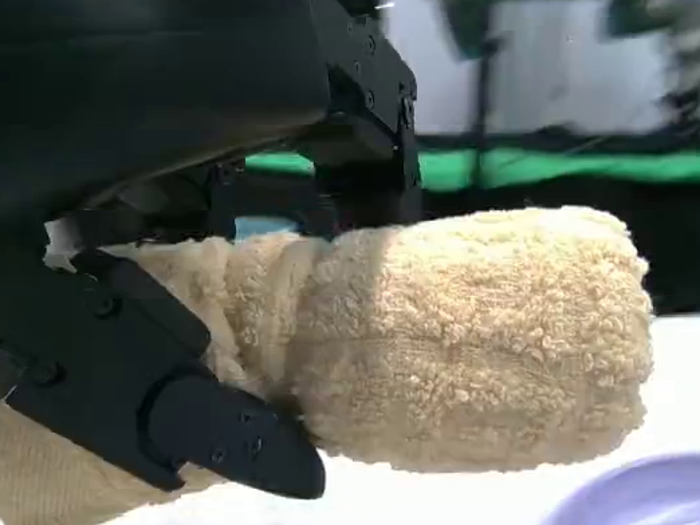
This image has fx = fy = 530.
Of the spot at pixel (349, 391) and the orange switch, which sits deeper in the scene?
I don't see any orange switch in this image.
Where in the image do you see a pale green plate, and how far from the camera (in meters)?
I don't see the pale green plate anywhere in the frame.
Can you see a lilac plate? (yes/no)
Yes
